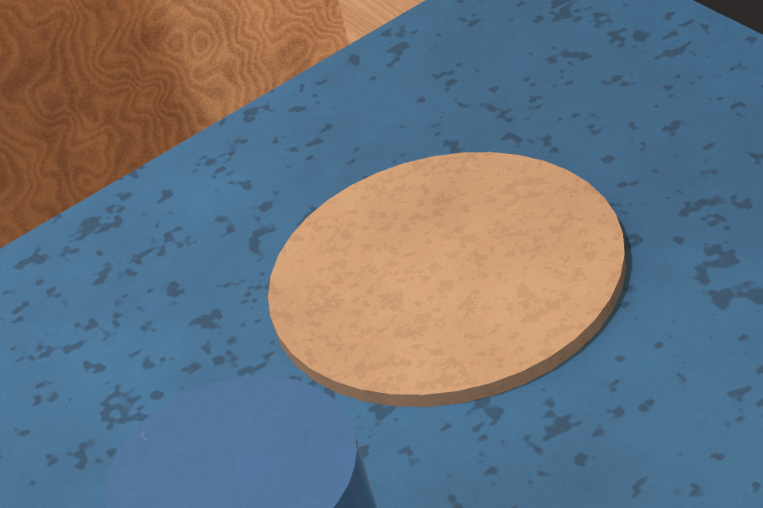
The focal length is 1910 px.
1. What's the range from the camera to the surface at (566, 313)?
44.2 centimetres
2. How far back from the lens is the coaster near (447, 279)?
45.9 centimetres
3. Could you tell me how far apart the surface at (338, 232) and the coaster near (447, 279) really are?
3.7 centimetres
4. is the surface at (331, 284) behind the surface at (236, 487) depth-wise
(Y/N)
Y
